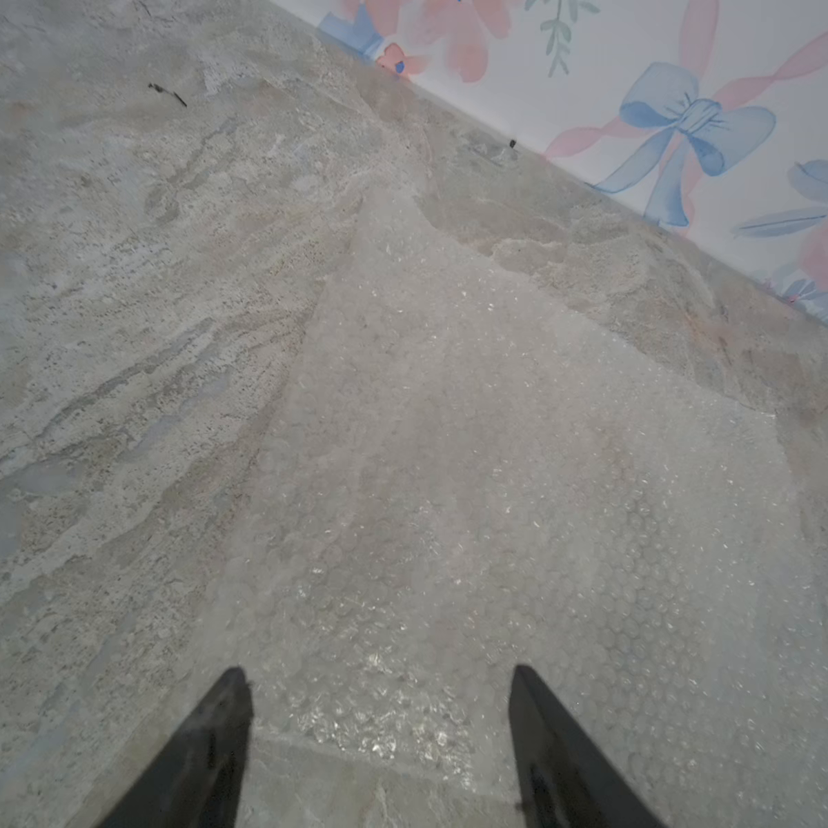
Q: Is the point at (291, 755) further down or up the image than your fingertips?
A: Down
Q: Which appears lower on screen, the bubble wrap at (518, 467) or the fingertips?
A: The fingertips
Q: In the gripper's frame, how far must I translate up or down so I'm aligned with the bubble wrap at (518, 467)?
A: Down: 0.068 m
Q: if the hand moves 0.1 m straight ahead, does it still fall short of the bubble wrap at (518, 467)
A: Yes
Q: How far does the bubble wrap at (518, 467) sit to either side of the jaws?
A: Right: 0.086 m
